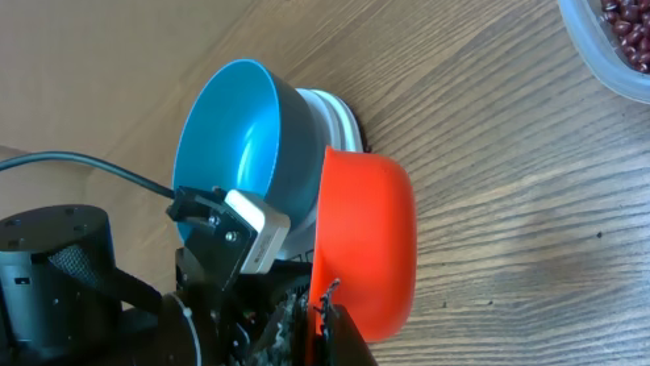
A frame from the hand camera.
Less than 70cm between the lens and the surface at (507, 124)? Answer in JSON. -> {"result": true}
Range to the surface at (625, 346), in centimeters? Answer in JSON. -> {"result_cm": 22.0}
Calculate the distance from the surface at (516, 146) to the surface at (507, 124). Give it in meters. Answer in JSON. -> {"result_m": 0.018}
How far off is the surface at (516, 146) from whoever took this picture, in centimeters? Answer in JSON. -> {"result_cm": 28.0}
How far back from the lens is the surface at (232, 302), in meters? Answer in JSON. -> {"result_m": 0.267}
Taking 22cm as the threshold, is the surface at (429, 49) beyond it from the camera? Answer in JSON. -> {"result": true}
